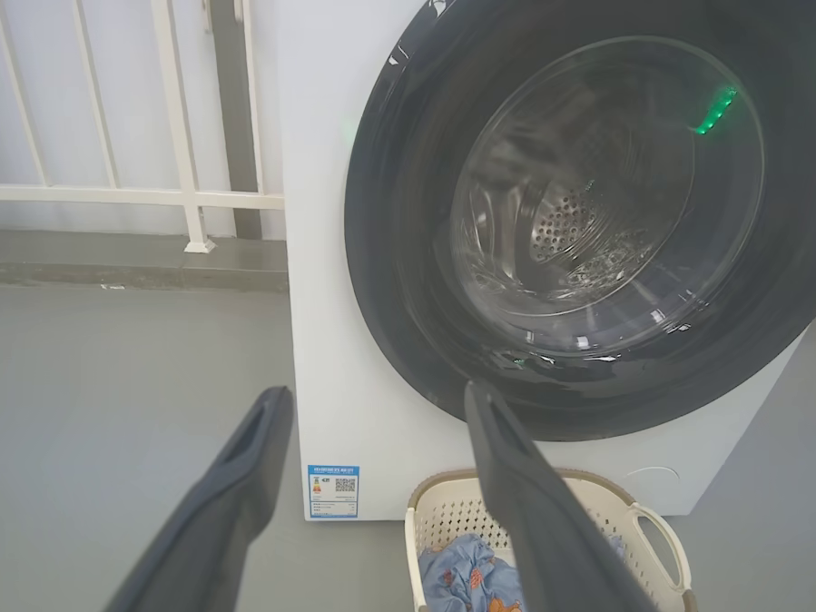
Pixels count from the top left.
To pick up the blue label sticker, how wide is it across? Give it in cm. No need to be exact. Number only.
6
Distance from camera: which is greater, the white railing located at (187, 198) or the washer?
white railing
